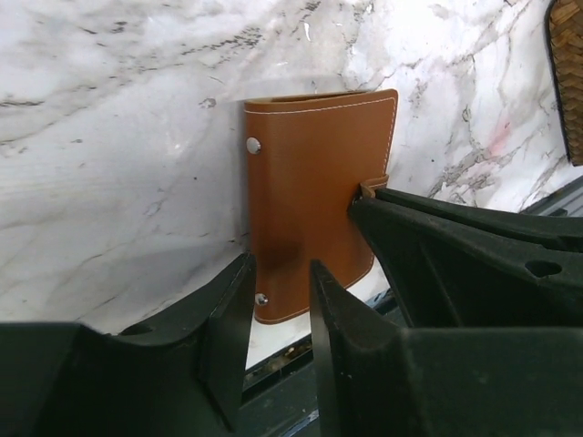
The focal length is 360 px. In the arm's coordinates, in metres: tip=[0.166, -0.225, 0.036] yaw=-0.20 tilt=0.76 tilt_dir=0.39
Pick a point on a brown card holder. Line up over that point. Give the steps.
Brown card holder: at (314, 145)
Spot straight below the gripper: (264, 256)
Offset right in the picture ≈ 0.023 m
Offset up in the picture ≈ 0.047 m
Picture right, in the arm's axes = (cos(yaw), sin(yaw)) = (cos(-0.20), sin(-0.20)) = (0.980, -0.199)
Picture up, in the arm's axes = (-sin(yaw), cos(yaw)) = (0.199, 0.980)
Move = offset right × picture right + offset up × picture up = 0.023 × (0.980, -0.199) + 0.047 × (0.199, 0.980) = (0.032, 0.041) m
New position = tip + move = (0.166, -0.225) + (0.032, 0.041) = (0.198, -0.184) m
Length of the move = √(0.032² + 0.041²) = 0.052 m
Lined up before moving (within 0.02 m)? 0.052 ≥ 0.02, so no
